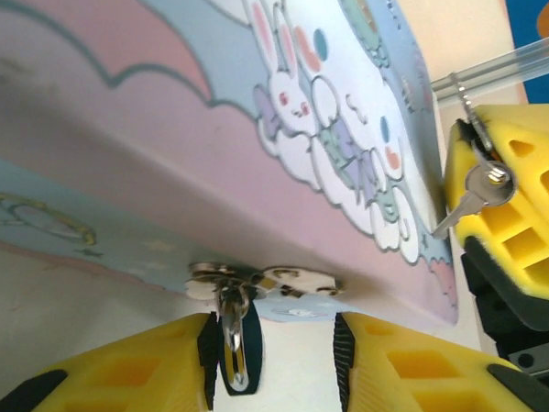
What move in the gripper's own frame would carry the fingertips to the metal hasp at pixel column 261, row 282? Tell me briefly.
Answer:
That's 0.3 cm to the left, 2.1 cm up and 0.6 cm back.
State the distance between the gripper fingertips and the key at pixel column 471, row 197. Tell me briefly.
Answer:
About 7.5 cm.
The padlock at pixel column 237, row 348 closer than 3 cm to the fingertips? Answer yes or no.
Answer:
yes
